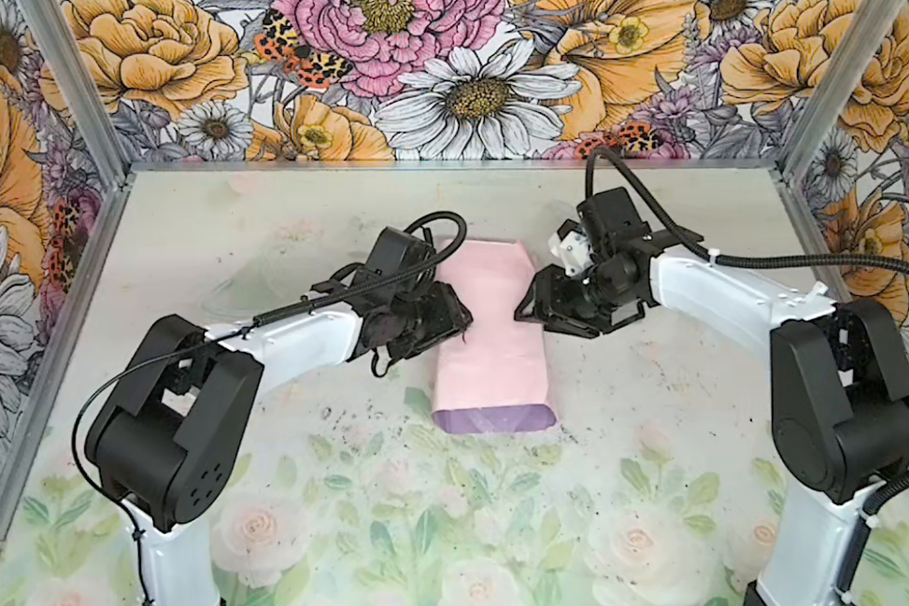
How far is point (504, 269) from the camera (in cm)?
101.2
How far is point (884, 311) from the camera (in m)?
0.538
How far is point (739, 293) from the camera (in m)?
0.605
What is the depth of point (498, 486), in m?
0.886
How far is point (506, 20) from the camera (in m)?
1.074
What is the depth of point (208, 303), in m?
1.070
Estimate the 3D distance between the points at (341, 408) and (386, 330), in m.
0.251
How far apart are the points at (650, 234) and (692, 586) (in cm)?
41.7
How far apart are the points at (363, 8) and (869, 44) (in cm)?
76.2
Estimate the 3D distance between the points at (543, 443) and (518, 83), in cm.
57.3
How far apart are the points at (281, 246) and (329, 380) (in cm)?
26.2
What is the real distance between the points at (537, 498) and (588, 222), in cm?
34.6
